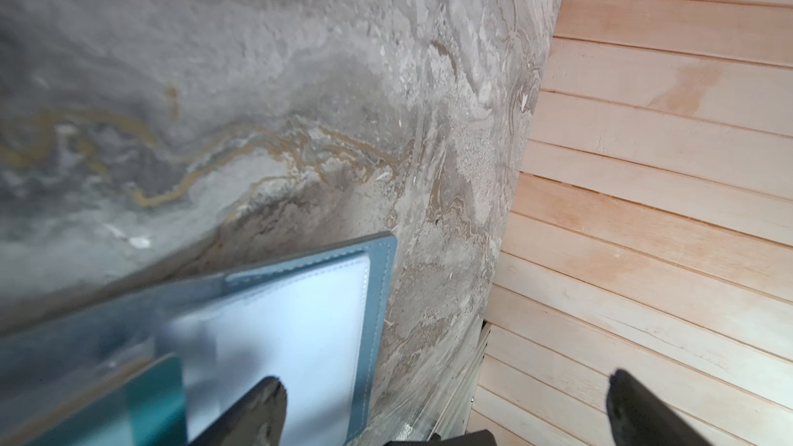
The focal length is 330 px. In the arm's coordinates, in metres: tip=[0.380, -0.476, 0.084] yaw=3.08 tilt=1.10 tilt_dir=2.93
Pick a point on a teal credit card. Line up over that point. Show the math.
Teal credit card: at (118, 438)
Going straight down, the gripper lands at: (313, 323)
Error right in the image ≈ -0.046 m
Error up in the image ≈ 0.017 m (as if seen from straight overhead; perspective puts the point's pixel below the landing spot)
Image right, in the arm's axes = (cos(yaw), sin(yaw)) = (cos(3.08), sin(3.08)) = (-0.998, 0.062)
Image up, in the arm's axes = (-sin(yaw), cos(yaw)) = (-0.062, -0.998)
Move = error right × image right + error up × image up = -0.046 × (-0.998, 0.062) + 0.017 × (-0.062, -0.998) = (0.045, -0.020) m
Goal = tip + move = (0.380, -0.476) + (0.045, -0.020) = (0.425, -0.496) m
Length of the move = √(0.045² + (-0.020)²) = 0.049 m
Lined up already (within 0.02 m)? 0.049 ≥ 0.02, so no
